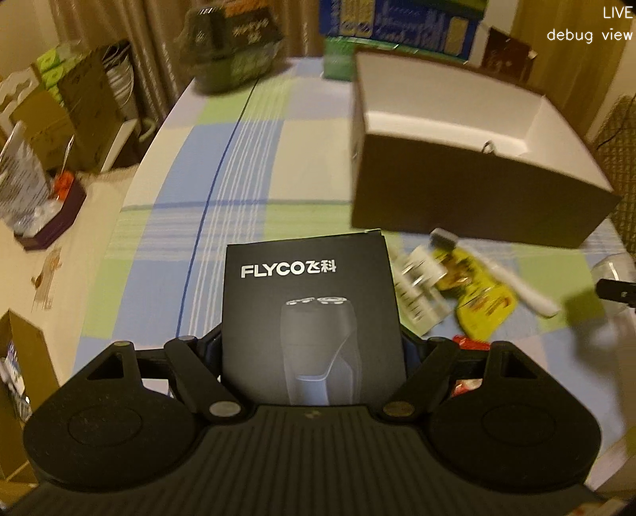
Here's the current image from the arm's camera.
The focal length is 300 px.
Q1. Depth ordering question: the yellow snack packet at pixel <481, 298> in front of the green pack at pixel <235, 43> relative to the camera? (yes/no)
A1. yes

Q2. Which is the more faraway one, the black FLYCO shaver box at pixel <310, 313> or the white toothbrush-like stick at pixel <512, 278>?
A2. white toothbrush-like stick

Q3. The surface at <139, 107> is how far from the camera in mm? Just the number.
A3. 1289

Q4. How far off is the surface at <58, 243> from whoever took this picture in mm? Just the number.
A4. 639

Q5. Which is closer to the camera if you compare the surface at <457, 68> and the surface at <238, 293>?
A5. surface at <238, 293>

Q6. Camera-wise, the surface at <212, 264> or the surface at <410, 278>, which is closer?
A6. surface at <410, 278>

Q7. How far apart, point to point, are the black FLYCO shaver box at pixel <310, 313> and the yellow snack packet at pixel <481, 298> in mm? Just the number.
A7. 222

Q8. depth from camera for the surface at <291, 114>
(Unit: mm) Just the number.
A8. 439

